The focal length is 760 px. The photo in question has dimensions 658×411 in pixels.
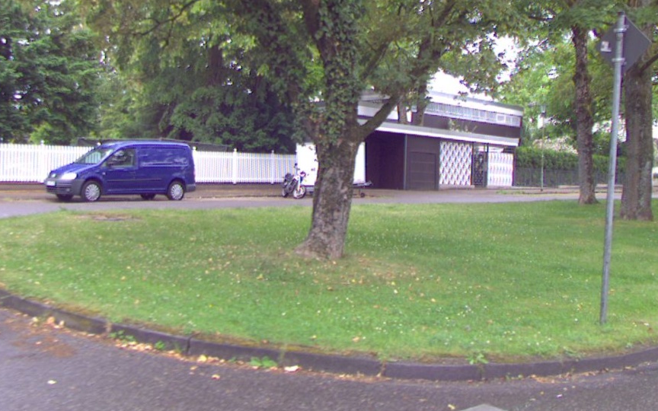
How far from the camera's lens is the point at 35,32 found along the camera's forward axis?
25.0 metres

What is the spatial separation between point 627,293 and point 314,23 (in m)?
5.07

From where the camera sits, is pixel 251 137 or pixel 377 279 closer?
pixel 377 279

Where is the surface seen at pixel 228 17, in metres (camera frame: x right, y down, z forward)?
(-1.35, -2.41, 9.93)

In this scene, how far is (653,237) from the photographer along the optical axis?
15.9 metres

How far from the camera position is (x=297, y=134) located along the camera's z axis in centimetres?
1024

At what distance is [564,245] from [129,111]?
25980 mm

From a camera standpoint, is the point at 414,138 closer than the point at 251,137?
No

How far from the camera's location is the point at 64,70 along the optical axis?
25.1 metres

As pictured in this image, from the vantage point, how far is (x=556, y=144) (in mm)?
55965

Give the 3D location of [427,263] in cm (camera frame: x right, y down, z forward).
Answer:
(137, 79, 1086)

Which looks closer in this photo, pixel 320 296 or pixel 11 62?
pixel 320 296

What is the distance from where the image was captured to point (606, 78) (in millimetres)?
28075

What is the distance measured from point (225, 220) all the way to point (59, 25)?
14.4 m

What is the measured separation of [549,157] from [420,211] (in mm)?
35507

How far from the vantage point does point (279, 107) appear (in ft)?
112

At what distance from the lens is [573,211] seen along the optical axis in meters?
20.8

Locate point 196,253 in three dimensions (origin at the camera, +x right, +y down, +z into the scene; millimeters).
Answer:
(-1817, 636, 10258)

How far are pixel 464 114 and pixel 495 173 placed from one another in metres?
9.07

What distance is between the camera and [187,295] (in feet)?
24.7

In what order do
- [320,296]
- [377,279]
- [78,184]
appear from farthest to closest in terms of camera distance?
[78,184] → [377,279] → [320,296]

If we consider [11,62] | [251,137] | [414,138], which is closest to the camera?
[11,62]

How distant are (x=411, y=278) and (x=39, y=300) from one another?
457 centimetres
